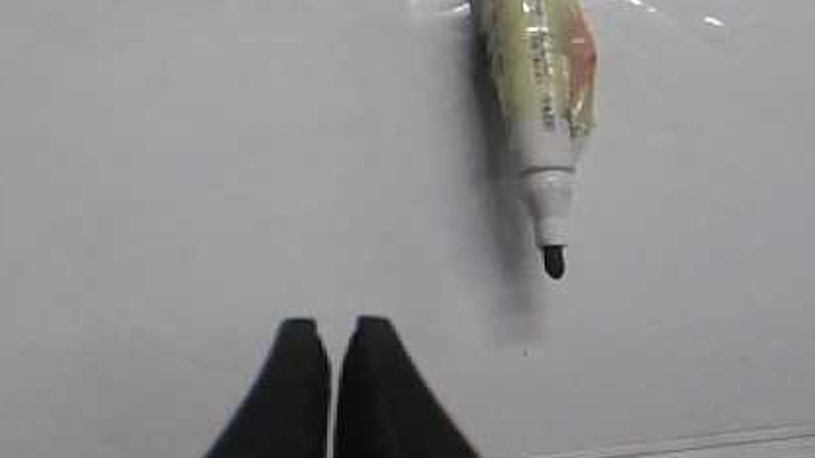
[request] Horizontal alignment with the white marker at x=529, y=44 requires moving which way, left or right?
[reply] right
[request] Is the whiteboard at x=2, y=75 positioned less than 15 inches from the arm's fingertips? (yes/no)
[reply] Yes.
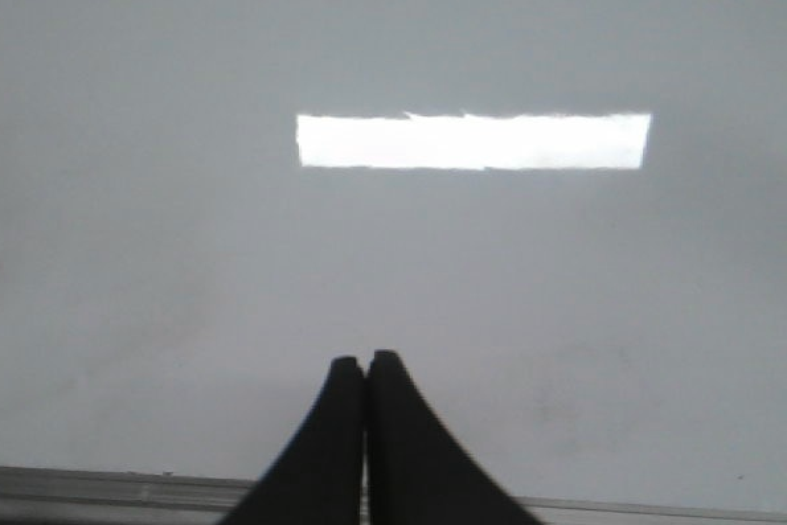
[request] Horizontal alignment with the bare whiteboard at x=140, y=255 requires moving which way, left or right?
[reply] left
